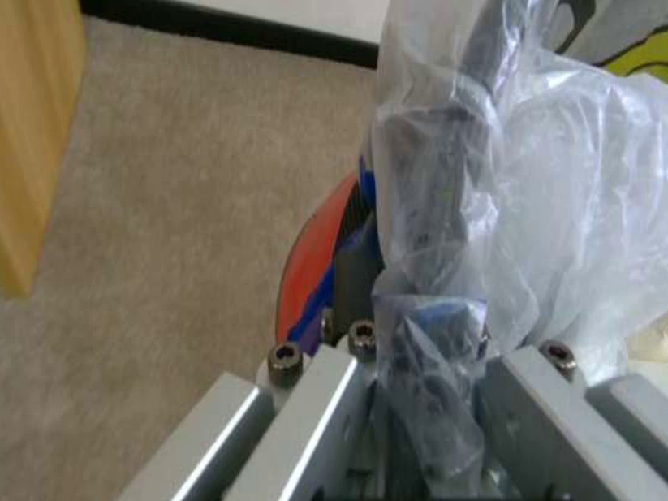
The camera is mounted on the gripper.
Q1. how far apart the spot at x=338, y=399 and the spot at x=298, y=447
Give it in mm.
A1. 12

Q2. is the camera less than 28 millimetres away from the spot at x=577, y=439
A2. no

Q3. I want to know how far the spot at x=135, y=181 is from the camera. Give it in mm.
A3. 606

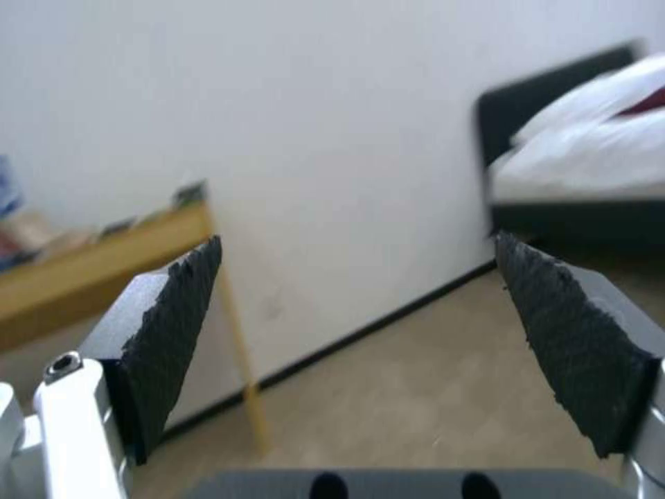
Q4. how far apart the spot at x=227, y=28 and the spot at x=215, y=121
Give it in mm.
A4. 330

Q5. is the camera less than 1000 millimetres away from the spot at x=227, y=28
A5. no

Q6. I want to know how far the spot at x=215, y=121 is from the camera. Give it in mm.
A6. 1598

